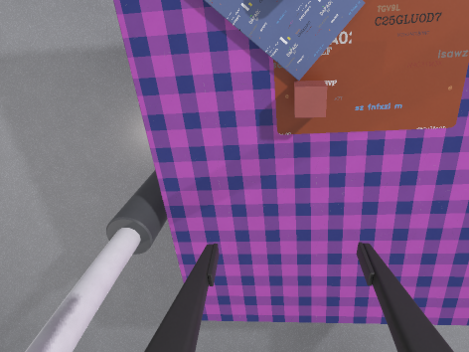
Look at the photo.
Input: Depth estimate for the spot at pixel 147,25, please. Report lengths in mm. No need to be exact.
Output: It's roughly 426mm from the lens.
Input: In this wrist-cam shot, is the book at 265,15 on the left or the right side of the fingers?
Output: It's left for the book at 265,15.
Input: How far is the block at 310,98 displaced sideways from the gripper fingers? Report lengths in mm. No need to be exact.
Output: Probably 49mm to the right.
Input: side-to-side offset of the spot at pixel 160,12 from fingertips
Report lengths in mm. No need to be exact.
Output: Just about 160mm to the left.
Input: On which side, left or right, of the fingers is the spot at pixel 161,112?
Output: Left, judging by the image.
